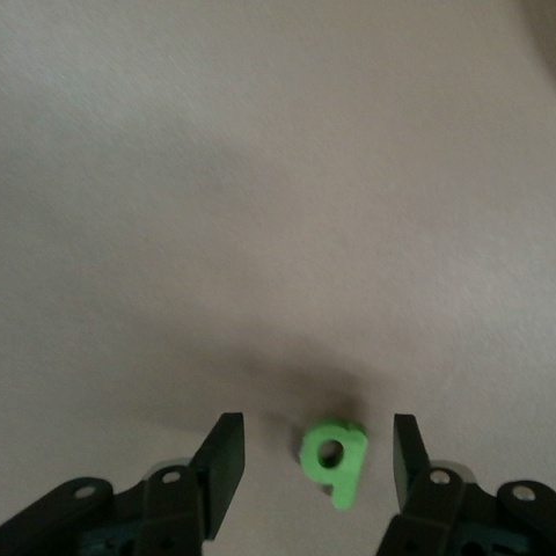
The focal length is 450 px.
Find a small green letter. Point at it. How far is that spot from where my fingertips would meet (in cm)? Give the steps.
Where the fingertips would meet: pixel (317, 452), depth ≈ 16.4 cm
Small green letter: pixel (335, 443), depth ≈ 17.5 cm
Ahead = object depth − fingertip depth = 17.5 − 16.4 = 1.1 cm
Right of the fingertips ≈ 0.6 cm
Down from the fingertips ≈ 0.0 cm
Straight-line distance = √(ahead² + right² + down²) = √(1.1² + 0.6² + 0.0²) = 1.3 cm
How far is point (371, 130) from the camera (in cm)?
16.5
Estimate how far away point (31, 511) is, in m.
0.099
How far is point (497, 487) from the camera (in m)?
0.184
